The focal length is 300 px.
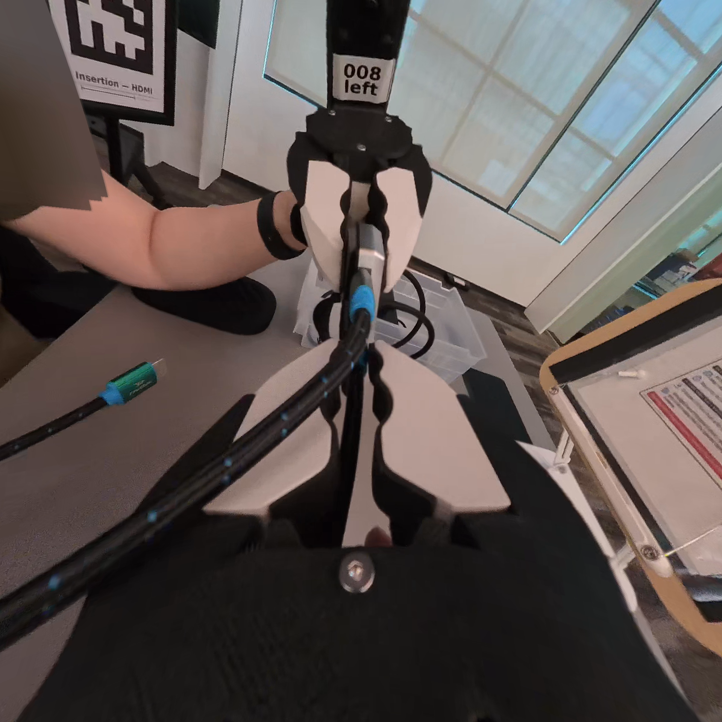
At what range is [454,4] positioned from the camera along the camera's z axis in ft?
6.471

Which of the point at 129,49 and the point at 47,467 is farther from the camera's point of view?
the point at 129,49

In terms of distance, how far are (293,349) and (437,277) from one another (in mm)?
2877

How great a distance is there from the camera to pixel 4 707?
0.171 m

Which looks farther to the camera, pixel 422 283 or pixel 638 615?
pixel 422 283

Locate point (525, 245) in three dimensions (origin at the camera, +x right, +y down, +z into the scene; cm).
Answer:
(163.4, -114.6, 300.2)

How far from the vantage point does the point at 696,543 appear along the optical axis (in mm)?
264

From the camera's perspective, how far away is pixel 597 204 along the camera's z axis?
108.15 inches

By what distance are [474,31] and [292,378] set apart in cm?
307.9

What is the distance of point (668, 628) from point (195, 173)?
381.2 centimetres

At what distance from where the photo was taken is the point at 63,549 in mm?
222

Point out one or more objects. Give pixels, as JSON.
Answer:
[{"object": "braided black cable", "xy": [273, 425]}]

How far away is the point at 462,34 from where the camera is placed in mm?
2063

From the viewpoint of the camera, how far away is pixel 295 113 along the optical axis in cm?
227.5

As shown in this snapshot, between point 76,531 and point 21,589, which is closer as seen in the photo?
point 21,589

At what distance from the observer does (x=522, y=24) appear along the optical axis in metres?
2.039

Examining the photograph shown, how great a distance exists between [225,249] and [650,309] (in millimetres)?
530

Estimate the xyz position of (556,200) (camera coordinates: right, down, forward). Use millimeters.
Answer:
(1794, -1473, 2776)
